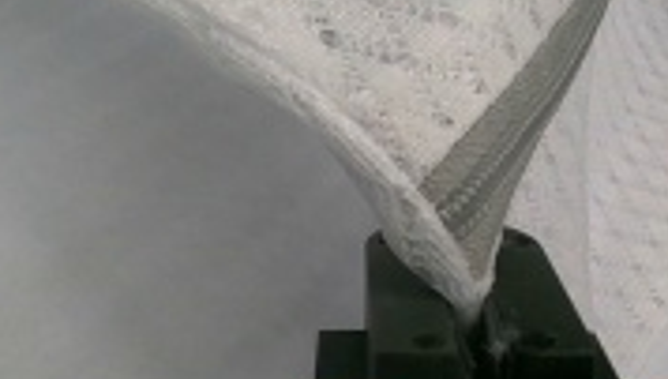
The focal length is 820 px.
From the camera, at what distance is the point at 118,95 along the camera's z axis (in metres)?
0.125

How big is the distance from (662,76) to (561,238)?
0.178 ft

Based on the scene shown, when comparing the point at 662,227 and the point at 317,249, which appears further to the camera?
the point at 662,227

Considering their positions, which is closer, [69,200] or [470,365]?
[470,365]

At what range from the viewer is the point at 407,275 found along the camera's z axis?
9.6cm

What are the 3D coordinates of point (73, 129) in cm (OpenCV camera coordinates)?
(-3.8, -0.8, 12.1)

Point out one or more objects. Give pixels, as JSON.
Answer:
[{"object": "grey zipper", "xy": [531, 110]}]

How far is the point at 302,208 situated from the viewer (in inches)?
5.18

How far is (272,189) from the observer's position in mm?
130

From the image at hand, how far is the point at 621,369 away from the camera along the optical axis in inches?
5.83

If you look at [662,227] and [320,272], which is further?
[662,227]

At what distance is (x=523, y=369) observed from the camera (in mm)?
76

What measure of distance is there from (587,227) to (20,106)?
10.2 centimetres

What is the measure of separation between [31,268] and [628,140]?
0.120m

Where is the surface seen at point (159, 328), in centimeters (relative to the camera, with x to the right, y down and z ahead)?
(-2.5, 2.0, 11.5)

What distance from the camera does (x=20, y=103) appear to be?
119 millimetres

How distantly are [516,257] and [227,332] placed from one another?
1.77 inches

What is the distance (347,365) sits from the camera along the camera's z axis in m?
0.089
